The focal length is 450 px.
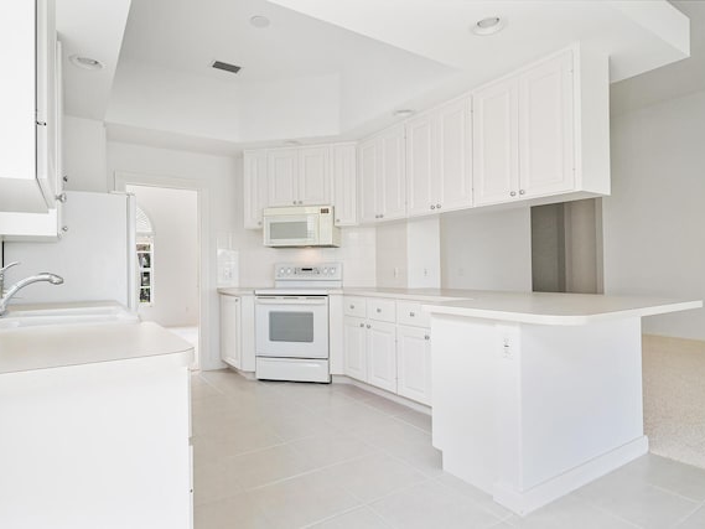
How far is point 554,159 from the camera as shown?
8.48 feet

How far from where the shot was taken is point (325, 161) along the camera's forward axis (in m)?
4.39

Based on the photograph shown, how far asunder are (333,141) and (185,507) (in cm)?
368

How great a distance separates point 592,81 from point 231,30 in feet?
8.27

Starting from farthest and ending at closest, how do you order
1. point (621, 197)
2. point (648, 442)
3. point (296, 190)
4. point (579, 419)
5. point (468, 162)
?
point (621, 197) → point (296, 190) → point (468, 162) → point (648, 442) → point (579, 419)

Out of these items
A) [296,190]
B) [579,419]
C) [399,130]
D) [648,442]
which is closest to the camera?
[579,419]

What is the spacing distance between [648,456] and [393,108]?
2808 mm

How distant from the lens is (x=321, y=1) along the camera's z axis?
6.80 feet

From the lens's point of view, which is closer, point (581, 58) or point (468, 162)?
point (581, 58)

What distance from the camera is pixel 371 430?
9.62 feet

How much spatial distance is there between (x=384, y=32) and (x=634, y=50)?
1.46 metres

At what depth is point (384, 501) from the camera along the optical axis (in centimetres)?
204

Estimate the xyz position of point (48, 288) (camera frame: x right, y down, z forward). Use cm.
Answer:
(-192, 15, 278)

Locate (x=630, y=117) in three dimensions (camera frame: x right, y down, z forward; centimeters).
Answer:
(350, -186, 570)

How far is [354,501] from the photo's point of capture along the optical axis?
204 cm

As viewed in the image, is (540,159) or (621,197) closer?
(540,159)

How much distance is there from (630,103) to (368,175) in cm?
354

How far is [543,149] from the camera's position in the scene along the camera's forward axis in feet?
8.66

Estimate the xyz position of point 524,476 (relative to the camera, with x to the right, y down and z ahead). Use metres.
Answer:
(0.75, 0.92, 1.95)

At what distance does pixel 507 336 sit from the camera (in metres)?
2.00

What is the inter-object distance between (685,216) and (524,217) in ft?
6.65

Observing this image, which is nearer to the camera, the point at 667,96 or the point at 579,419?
the point at 579,419

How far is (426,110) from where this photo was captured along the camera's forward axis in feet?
11.4
